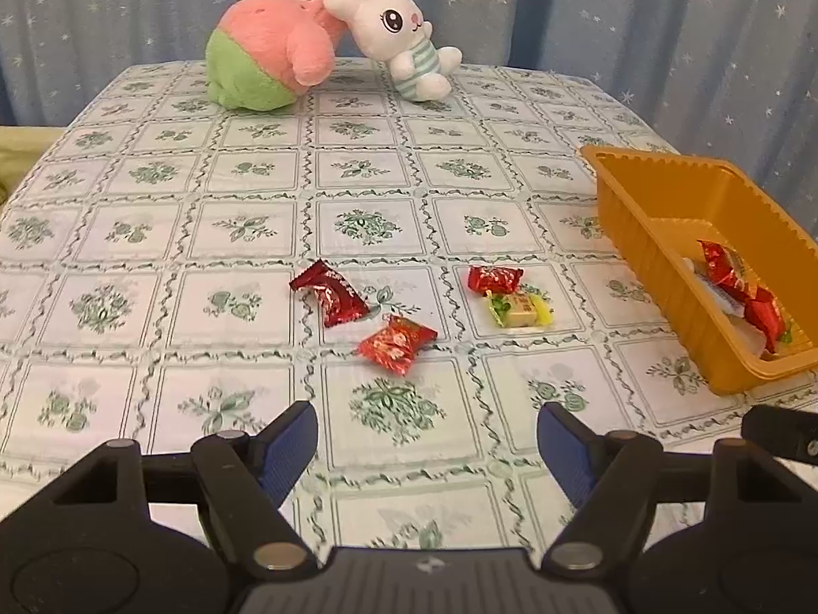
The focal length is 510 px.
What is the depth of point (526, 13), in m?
0.807
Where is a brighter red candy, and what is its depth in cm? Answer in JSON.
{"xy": [397, 344], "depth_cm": 30.0}
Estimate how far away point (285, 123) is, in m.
0.529
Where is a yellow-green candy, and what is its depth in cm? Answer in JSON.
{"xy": [520, 311], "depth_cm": 34.4}
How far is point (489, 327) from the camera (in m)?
0.344
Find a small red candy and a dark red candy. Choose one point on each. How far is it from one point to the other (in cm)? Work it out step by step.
Small red candy: at (494, 279), depth ~ 35.7 cm
Dark red candy: at (329, 293), depth ~ 32.6 cm
Offset across the image ~ 11.1 cm
Depth offset = 35.7 - 32.6 = 3.1 cm
Distance = sqrt(offset across the image**2 + depth offset**2) = sqrt(11.1**2 + 3.1**2) = 11.5 cm
